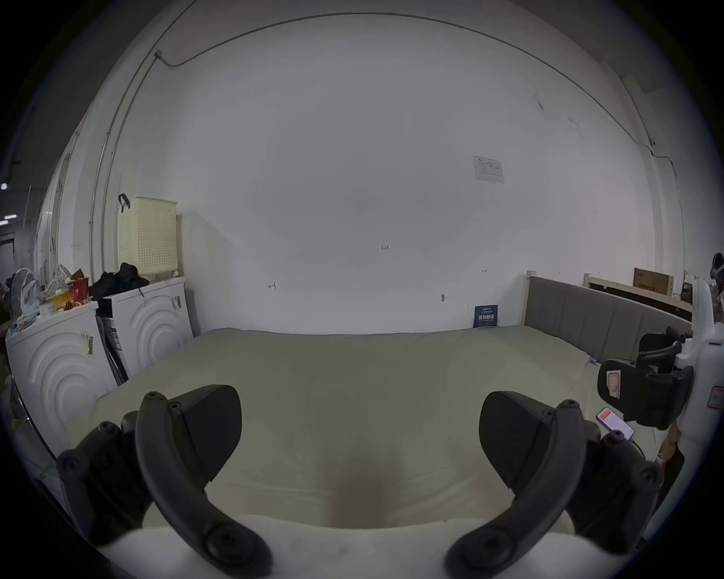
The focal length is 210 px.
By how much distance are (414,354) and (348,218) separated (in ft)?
2.48

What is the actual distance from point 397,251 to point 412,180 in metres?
0.41

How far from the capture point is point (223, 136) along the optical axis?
973mm

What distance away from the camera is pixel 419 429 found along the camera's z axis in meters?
0.46

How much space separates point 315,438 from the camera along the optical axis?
0.44 meters

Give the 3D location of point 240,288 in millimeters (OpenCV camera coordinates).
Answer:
(-735, -10, 1153)

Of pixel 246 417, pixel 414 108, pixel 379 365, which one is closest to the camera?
pixel 246 417

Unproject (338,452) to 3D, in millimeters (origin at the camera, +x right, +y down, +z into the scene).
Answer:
(-55, 370, 398)

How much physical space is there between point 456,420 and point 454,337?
60.8 cm

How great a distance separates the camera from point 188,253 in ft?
3.63

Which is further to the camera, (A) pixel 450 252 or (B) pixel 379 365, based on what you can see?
(A) pixel 450 252

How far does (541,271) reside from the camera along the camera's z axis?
3.746ft

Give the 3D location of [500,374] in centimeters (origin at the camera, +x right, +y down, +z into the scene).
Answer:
(50.8, 31.2, 64.6)

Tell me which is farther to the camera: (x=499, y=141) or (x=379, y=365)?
(x=499, y=141)

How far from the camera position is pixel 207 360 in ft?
2.49

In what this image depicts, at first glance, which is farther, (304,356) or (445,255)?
(445,255)

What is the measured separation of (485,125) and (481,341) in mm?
1359

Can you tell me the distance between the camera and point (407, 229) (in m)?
1.10

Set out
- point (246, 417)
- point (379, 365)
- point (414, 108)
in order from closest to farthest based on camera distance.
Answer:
1. point (246, 417)
2. point (379, 365)
3. point (414, 108)

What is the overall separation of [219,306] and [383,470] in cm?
129.6

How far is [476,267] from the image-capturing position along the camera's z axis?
1142mm

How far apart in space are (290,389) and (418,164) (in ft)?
4.07

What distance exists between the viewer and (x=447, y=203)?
1.08m
